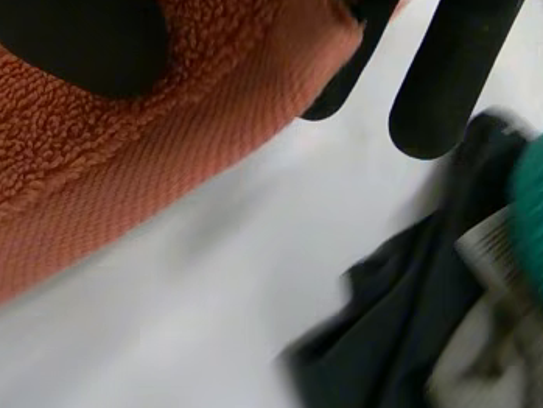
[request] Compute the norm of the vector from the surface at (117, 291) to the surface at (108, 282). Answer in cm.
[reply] It's about 0.4 cm.
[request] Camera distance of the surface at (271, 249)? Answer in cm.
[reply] Looks like 24.2 cm.
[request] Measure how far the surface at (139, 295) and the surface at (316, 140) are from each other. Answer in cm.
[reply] It comes to 11.1 cm.
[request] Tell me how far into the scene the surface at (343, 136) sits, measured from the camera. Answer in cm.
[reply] It's roughly 28.5 cm from the lens.
